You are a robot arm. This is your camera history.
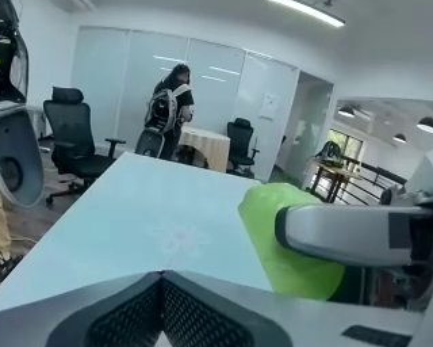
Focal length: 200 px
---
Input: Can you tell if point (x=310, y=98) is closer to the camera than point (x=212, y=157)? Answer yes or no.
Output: No
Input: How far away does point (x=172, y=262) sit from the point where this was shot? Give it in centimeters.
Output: 40cm
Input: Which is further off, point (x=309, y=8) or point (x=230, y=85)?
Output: Point (x=230, y=85)
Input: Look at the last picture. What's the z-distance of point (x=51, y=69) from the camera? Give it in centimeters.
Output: 234cm
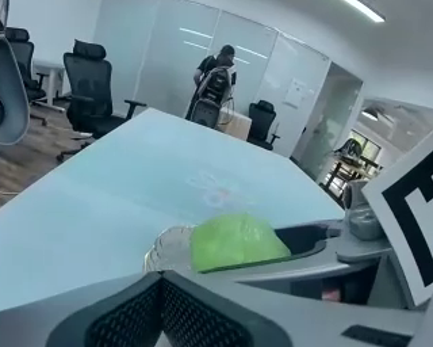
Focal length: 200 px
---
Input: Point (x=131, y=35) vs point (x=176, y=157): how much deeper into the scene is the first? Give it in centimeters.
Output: 232cm
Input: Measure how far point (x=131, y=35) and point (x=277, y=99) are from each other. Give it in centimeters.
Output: 272cm
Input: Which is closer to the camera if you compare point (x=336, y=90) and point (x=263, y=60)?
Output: Point (x=263, y=60)
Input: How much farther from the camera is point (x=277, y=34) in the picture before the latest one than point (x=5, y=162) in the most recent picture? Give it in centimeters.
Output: 243cm
